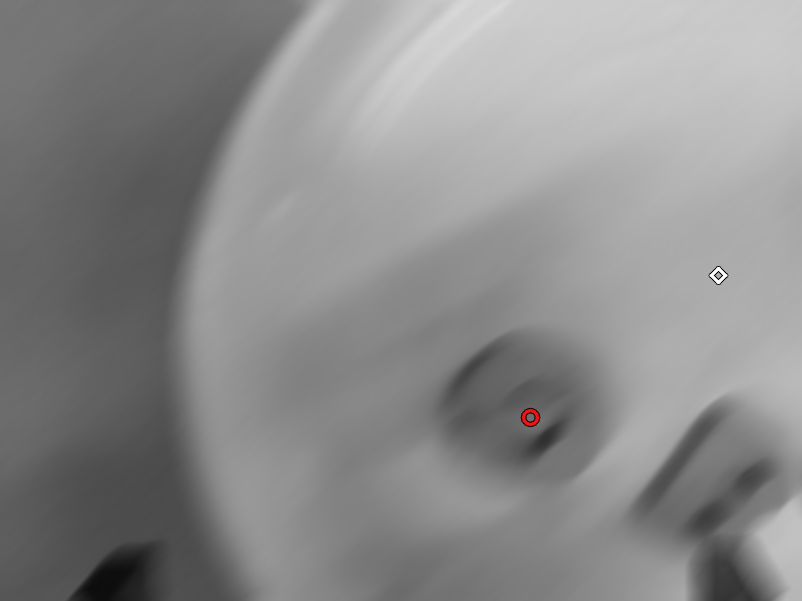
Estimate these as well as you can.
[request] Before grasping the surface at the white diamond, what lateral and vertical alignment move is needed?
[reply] Needs 6 cm to the right and 5 cm up to point at the surface at the white diamond.
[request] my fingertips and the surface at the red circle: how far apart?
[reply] About 4 cm from the surface at the red circle.
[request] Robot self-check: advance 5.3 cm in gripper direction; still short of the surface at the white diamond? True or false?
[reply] false
